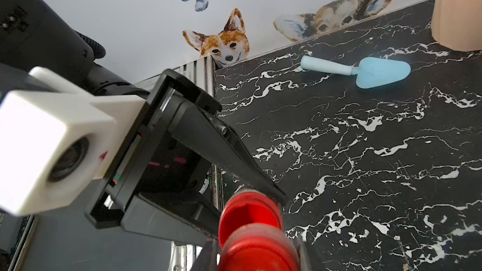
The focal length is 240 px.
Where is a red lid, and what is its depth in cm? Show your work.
Position in the image: (249, 207)
Endpoints: (219, 223), (278, 206)
Span in pixels = √((278 − 219)² + (223 − 206)²) = 61 px
Actual span ≈ 3.1 cm
Depth = focal length × actual span ÷ span in pixels = 240 × 3.1 ÷ 61 = 12.2 cm
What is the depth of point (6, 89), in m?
0.07
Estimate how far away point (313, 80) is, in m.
0.50
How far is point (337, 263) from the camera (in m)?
0.34
